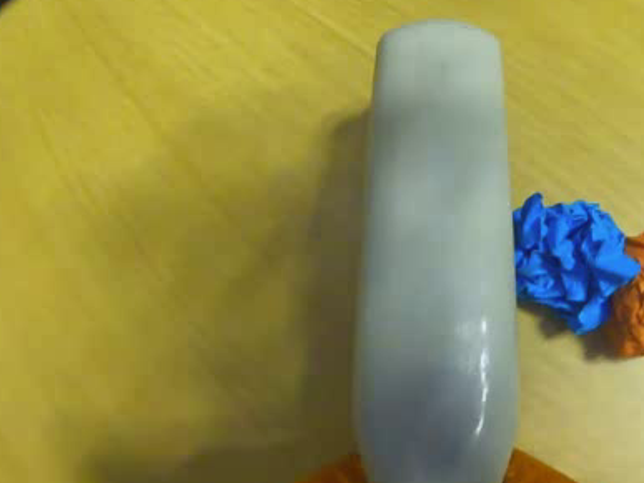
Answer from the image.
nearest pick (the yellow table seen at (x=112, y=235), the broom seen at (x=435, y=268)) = The broom.
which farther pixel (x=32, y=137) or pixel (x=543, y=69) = Pixel (x=32, y=137).
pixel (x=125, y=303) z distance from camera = 19.2 centimeters.
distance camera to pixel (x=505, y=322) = 10.4 centimeters.
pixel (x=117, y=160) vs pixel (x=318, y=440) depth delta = 4.9 centimeters.
